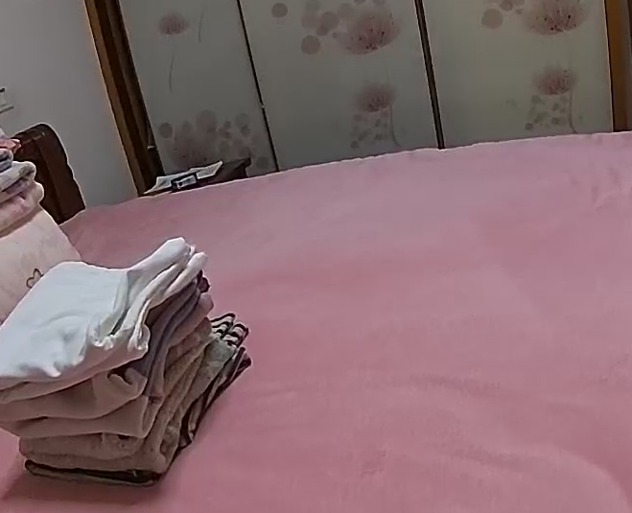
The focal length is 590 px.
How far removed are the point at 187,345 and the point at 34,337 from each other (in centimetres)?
18.2

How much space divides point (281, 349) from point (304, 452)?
224mm

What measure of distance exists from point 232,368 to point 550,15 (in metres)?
1.888

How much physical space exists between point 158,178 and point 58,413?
199.1 centimetres

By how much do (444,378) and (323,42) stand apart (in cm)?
194.2

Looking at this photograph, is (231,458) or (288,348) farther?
(288,348)

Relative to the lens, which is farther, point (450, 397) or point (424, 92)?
point (424, 92)

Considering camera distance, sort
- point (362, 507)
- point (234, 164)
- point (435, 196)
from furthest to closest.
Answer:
point (234, 164) > point (435, 196) > point (362, 507)

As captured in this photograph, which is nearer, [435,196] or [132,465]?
[132,465]

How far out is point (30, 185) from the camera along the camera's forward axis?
1179 millimetres

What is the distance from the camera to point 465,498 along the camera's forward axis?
0.439 meters

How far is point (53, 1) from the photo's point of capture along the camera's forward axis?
2176mm

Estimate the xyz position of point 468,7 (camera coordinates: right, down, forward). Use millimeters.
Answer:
(509, -980, 2055)

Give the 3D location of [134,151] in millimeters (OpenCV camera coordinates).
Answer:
(-850, -529, 2673)

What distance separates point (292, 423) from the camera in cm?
60.8

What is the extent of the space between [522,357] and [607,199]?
1.802 feet

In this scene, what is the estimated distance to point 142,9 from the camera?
7.952 ft

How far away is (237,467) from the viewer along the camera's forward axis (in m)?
0.565

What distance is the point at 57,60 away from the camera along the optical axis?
2.208 m

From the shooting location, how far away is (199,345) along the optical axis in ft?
2.274

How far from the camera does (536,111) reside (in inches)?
84.19

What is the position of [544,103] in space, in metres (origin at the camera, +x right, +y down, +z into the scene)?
(0.828, -0.636, 2.113)

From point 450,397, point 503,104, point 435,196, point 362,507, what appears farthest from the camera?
point 503,104
